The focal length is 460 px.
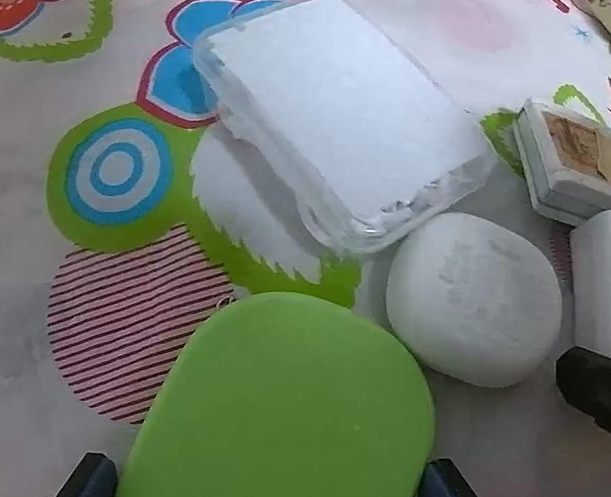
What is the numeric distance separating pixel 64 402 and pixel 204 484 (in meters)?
0.049

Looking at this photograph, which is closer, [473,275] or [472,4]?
[473,275]

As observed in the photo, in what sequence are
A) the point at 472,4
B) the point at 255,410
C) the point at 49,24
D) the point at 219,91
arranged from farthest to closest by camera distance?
the point at 472,4
the point at 49,24
the point at 219,91
the point at 255,410

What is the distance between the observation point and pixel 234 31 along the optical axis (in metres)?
0.129

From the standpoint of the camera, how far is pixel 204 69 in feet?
0.426

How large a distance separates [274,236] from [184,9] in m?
0.114

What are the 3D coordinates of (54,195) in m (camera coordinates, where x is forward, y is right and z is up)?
(0.135, -0.083, 0.021)

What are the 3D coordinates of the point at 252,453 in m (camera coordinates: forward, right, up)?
(0.102, -0.013, -0.050)

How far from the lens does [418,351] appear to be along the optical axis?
0.119m

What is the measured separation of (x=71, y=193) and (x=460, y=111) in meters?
0.124

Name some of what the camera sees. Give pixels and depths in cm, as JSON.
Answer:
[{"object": "white insert", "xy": [342, 117], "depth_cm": 12.0}, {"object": "white rounded case", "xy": [474, 309], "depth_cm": 11.4}, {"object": "flat green rounded case", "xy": [276, 464], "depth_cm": 10.2}]

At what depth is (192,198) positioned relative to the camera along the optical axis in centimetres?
13.9

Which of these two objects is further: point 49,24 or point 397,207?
point 49,24

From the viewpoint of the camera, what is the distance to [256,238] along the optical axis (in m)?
0.136

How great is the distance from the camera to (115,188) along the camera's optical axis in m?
0.137

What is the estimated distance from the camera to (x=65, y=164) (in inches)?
5.49

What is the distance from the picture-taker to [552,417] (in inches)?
4.92

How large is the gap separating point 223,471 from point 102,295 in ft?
0.207
